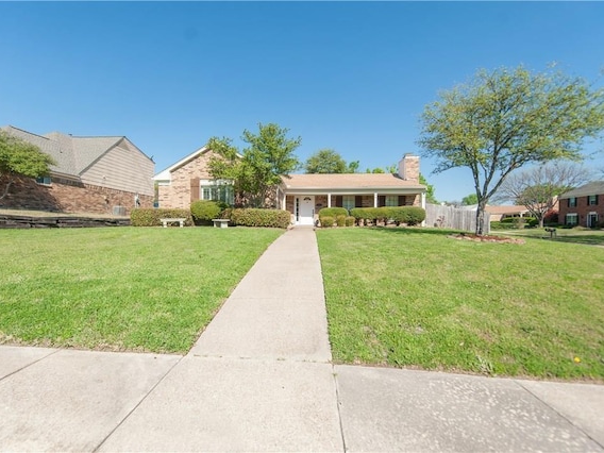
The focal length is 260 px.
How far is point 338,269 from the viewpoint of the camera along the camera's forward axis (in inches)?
232

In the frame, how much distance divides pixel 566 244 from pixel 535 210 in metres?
39.7

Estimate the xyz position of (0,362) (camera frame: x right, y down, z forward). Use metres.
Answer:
(-3.17, 1.43, 2.75)

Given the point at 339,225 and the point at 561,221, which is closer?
the point at 339,225

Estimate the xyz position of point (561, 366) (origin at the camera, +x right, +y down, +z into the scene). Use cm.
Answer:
(275, 148, 277)

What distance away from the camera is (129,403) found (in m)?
2.19

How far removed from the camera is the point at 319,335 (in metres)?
3.35

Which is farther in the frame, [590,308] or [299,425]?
[590,308]

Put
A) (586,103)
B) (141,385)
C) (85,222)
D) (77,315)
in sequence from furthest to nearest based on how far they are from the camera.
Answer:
(85,222), (586,103), (77,315), (141,385)

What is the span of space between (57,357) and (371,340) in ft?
11.6

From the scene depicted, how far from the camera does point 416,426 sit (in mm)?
1983

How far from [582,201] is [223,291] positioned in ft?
160

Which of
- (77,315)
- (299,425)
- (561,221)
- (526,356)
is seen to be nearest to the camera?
(299,425)

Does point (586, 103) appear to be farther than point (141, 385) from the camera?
Yes

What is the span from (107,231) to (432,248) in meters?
13.4

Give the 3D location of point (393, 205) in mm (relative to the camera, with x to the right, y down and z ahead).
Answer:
(7071, -1572, 20157)

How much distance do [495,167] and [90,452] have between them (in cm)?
1307

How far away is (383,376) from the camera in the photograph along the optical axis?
2.61 meters

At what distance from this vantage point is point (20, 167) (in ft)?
49.4

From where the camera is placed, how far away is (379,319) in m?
3.64

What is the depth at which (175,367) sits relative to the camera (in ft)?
8.85

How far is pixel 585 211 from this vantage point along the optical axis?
33778 mm

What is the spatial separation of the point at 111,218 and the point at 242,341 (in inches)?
636
